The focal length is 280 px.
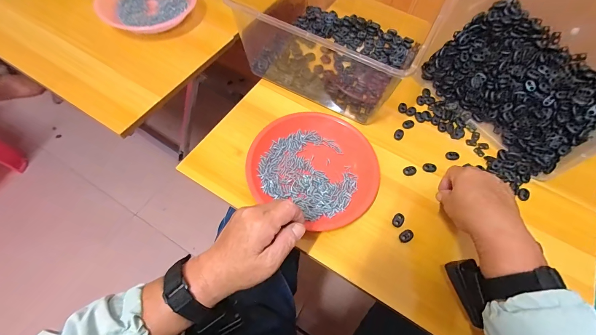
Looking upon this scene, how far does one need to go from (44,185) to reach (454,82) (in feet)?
4.23

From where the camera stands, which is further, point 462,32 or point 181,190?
point 181,190

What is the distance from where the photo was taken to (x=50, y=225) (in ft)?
3.52

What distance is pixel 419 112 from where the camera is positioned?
499mm

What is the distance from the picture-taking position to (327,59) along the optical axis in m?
0.55

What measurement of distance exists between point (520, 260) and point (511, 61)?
36.8 centimetres

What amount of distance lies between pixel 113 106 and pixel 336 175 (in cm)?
61.8

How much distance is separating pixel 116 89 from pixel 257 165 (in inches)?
19.74

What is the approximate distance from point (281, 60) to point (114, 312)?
0.46 metres

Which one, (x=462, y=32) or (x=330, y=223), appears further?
(x=462, y=32)

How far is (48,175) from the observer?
98.0 cm

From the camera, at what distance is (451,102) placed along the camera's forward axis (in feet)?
1.66

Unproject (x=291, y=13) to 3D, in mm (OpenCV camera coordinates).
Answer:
(-14, -365, 654)

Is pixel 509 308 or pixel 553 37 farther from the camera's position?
pixel 553 37

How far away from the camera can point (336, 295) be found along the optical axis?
81.5 centimetres

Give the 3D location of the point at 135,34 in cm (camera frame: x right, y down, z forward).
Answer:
(-32.7, -26.8, 55.6)

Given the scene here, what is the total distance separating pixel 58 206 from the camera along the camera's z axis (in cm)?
102.9

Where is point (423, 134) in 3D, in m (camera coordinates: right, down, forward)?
(0.219, -0.057, 0.483)

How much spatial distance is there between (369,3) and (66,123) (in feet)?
3.78

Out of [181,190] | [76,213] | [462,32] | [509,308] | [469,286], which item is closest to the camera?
[509,308]

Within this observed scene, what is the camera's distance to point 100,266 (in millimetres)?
848

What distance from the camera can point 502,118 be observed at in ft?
1.58

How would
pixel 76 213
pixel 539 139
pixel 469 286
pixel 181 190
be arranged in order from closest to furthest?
pixel 469 286, pixel 539 139, pixel 181 190, pixel 76 213
